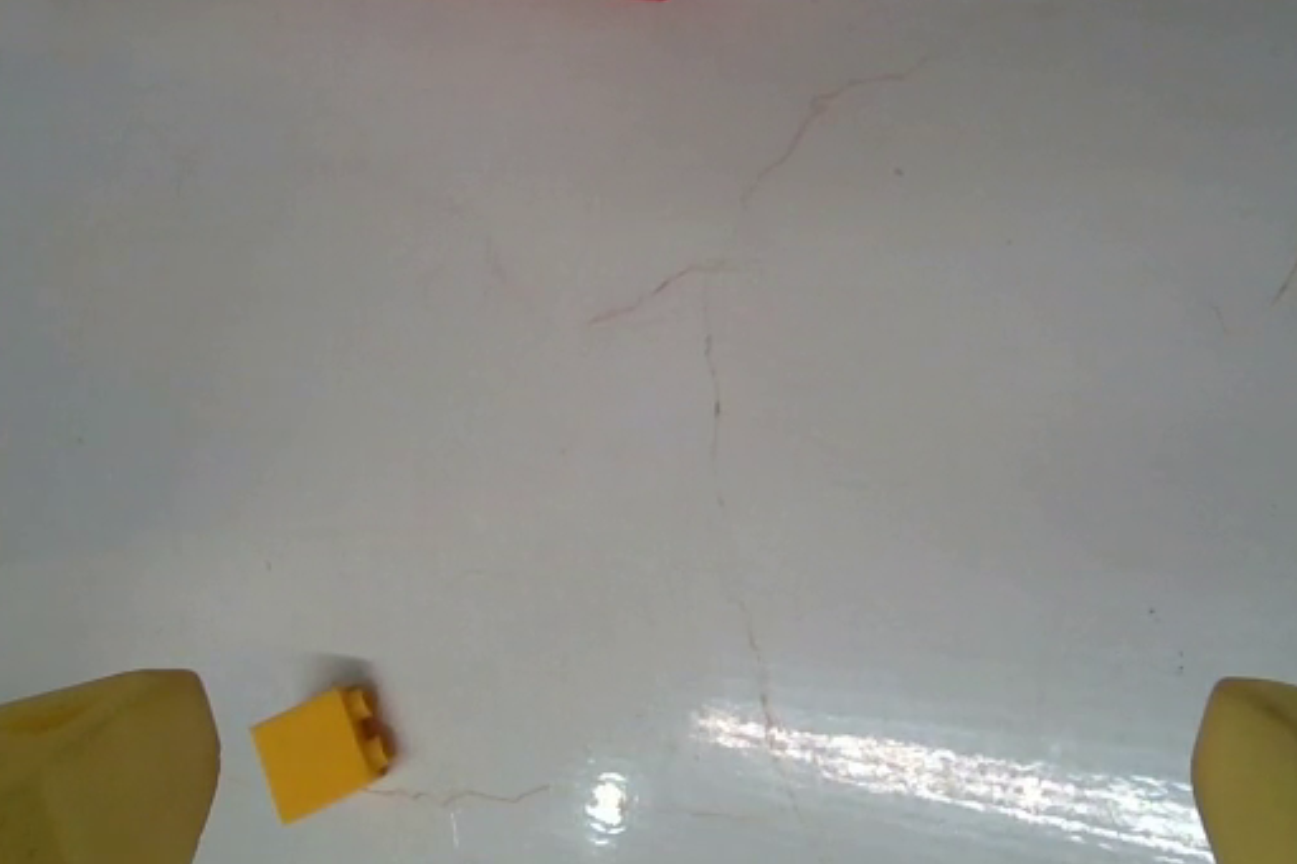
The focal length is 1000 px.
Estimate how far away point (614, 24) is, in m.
0.258
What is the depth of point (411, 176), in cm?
30.3
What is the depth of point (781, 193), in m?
0.233
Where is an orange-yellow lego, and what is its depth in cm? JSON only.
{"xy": [322, 748], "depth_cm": 30.8}
